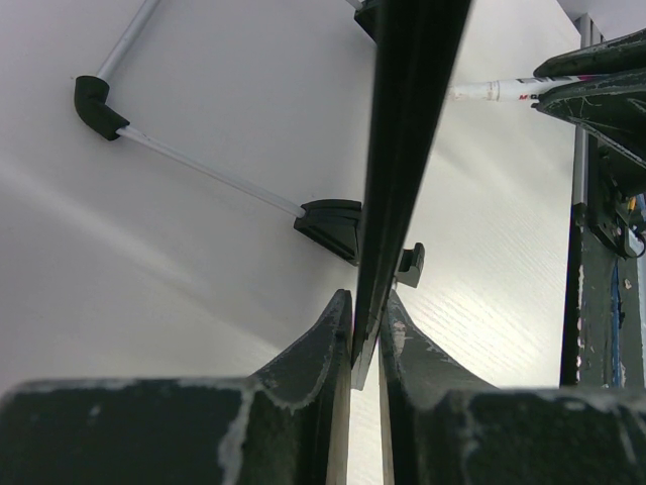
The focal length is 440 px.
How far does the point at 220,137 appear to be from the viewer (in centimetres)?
20.4

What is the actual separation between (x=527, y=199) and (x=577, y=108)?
172 millimetres

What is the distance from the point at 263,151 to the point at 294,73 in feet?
0.18

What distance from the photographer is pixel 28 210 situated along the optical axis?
156 millimetres

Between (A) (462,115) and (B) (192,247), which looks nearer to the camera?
(B) (192,247)

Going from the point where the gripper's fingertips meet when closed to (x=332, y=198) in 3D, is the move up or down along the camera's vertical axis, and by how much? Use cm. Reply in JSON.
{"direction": "up", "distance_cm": 4.2}

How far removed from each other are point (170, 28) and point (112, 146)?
6.7 cm

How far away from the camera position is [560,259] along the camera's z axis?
358mm

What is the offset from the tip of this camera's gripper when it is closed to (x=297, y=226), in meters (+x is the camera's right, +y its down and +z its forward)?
(-0.026, -0.027, 0.061)

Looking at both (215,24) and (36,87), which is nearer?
(36,87)

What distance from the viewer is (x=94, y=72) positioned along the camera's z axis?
182mm

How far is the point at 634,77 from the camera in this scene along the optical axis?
0.17m

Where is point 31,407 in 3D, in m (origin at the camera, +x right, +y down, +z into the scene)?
(-0.023, 0.013, 0.037)

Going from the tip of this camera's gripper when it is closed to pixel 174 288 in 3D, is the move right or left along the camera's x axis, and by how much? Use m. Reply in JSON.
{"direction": "left", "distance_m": 0.071}

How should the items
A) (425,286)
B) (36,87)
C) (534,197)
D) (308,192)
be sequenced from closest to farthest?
(36,87) < (308,192) < (425,286) < (534,197)

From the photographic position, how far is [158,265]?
6.86 inches

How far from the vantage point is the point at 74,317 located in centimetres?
15.5

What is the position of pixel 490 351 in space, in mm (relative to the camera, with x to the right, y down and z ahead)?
(108, 70, 271)

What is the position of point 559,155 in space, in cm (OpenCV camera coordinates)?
(23.8, -8.8, 41.4)

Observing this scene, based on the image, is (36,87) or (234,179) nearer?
(36,87)

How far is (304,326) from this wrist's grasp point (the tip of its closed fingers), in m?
0.06

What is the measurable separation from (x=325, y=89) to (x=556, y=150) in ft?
0.93

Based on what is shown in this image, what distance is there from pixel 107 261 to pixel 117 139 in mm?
49

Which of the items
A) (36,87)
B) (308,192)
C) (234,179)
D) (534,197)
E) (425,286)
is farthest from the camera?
(534,197)

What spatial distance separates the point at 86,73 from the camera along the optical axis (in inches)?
7.08

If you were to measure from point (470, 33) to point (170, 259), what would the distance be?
332mm

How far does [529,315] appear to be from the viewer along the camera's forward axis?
30.7 cm
